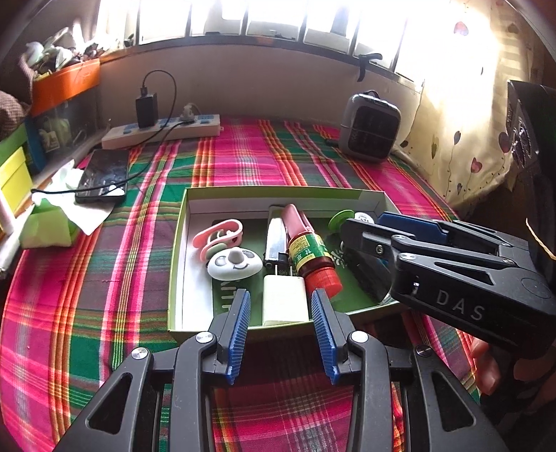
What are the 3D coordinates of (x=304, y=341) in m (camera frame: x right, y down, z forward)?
(0.021, 0.090, 0.154)

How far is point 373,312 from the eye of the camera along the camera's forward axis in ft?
0.48

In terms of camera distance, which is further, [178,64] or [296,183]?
[178,64]

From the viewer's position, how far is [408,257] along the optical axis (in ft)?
0.24

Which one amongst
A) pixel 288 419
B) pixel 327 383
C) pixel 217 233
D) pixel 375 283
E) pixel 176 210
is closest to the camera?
pixel 288 419

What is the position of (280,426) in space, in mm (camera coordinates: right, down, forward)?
(2, 135, 103)

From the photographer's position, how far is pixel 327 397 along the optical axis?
12.2 centimetres

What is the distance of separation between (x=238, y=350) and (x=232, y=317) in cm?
1.6

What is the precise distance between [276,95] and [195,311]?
0.52 m

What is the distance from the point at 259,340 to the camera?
140mm

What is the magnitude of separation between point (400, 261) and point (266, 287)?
10.8 cm

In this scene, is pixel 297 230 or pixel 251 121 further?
pixel 251 121

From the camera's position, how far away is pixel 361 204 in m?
0.27

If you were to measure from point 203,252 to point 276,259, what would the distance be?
0.06 meters

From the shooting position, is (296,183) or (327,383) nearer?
(327,383)

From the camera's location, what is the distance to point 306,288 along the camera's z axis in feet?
0.55

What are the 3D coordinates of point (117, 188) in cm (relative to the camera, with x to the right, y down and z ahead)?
(-20.9, -5.3, 23.0)

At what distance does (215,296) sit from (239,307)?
0.08 meters

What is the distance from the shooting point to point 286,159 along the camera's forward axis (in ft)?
1.18

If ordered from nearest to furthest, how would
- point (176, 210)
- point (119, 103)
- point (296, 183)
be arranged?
1. point (176, 210)
2. point (296, 183)
3. point (119, 103)

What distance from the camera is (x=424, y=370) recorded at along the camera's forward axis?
49mm

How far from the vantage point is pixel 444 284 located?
5.9cm

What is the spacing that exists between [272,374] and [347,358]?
3.65 inches
